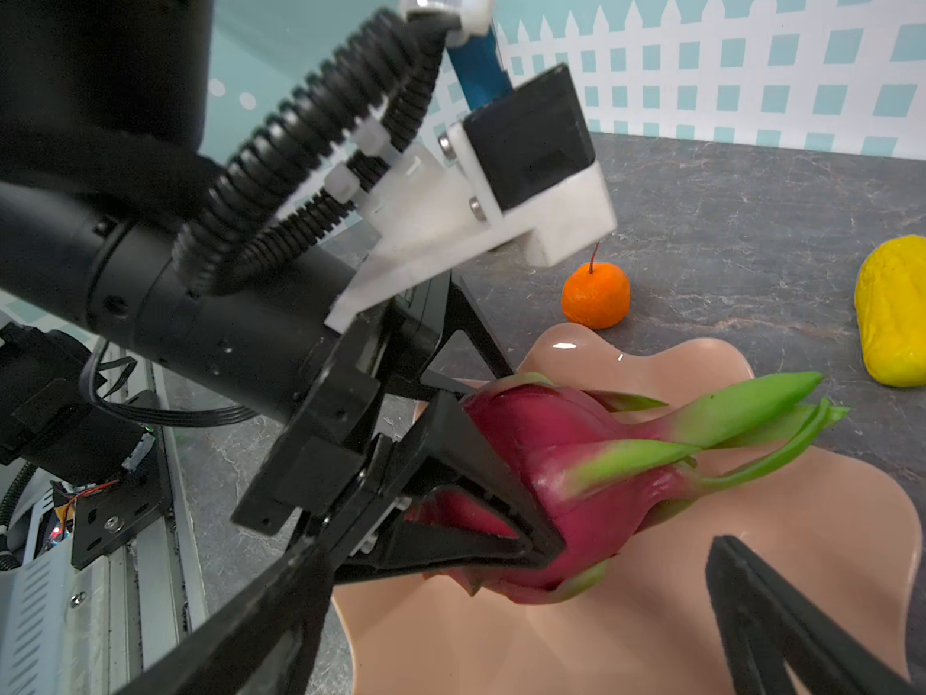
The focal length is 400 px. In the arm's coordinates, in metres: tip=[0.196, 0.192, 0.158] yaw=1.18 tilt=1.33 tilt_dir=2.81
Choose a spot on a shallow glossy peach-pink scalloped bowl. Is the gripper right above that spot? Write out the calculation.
Shallow glossy peach-pink scalloped bowl: at (620, 649)
Spot straight below the gripper: (585, 693)
Gap right in the image ≈ 0.019 m
Gap up in the image ≈ 0.014 m
Image right, in the arm's axes = (cos(yaw), sin(yaw)) = (cos(1.18), sin(1.18)) = (0.381, 0.925)
Image up, in the arm's axes = (-sin(yaw), cos(yaw)) = (-0.925, 0.381)
Move = gap right × image right + gap up × image up = 0.019 × (0.381, 0.925) + 0.014 × (-0.925, 0.381) = (-0.006, 0.023) m
New position = tip + move = (0.196, 0.192) + (-0.006, 0.023) = (0.190, 0.215) m
Length of the move = √((-0.006)² + 0.023²) = 0.024 m
Lined up (within 0.02 m)? 0.024 ≥ 0.02, so no
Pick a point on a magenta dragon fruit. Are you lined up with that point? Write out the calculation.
Magenta dragon fruit: at (613, 477)
Spot straight below the gripper: (585, 693)
Gap right in the image ≈ 0.028 m
Gap up in the image ≈ 0.043 m
Image right, in the arm's axes = (cos(yaw), sin(yaw)) = (cos(1.18), sin(1.18)) = (0.381, 0.925)
Image up, in the arm's axes = (-sin(yaw), cos(yaw)) = (-0.925, 0.381)
Move = gap right × image right + gap up × image up = 0.028 × (0.381, 0.925) + 0.043 × (-0.925, 0.381) = (-0.029, 0.042) m
New position = tip + move = (0.196, 0.192) + (-0.029, 0.042) = (0.167, 0.234) m
Length of the move = √((-0.029)² + 0.042²) = 0.051 m
Lined up (within 0.02 m)? 0.051 ≥ 0.02, so no
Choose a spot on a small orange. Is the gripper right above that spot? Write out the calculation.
Small orange: at (597, 289)
Spot straight below the gripper: (585, 693)
Gap right in the image ≈ 0.048 m
Gap up in the image ≈ 0.241 m
Image right, in the arm's axes = (cos(yaw), sin(yaw)) = (cos(1.18), sin(1.18)) = (0.381, 0.925)
Image up, in the arm's axes = (-sin(yaw), cos(yaw)) = (-0.925, 0.381)
Move = gap right × image right + gap up × image up = 0.048 × (0.381, 0.925) + 0.241 × (-0.925, 0.381) = (-0.205, 0.136) m
New position = tip + move = (0.196, 0.192) + (-0.205, 0.136) = (-0.009, 0.328) m
Length of the move = √((-0.205)² + 0.136²) = 0.246 m
Lined up (within 0.02 m)? 0.246 ≥ 0.02, so no
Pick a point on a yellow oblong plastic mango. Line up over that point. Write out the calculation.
Yellow oblong plastic mango: at (909, 312)
Spot straight below the gripper: (585, 693)
Gap right in the image ≈ 0.225 m
Gap up in the image ≈ 0.152 m
Image right, in the arm's axes = (cos(yaw), sin(yaw)) = (cos(1.18), sin(1.18)) = (0.381, 0.925)
Image up, in the arm's axes = (-sin(yaw), cos(yaw)) = (-0.925, 0.381)
Move = gap right × image right + gap up × image up = 0.225 × (0.381, 0.925) + 0.152 × (-0.925, 0.381) = (-0.055, 0.266) m
New position = tip + move = (0.196, 0.192) + (-0.055, 0.266) = (0.141, 0.458) m
Length of the move = √((-0.055)² + 0.266²) = 0.272 m
Lined up to begin with (within 0.02 m)? 0.272 ≥ 0.02, so no
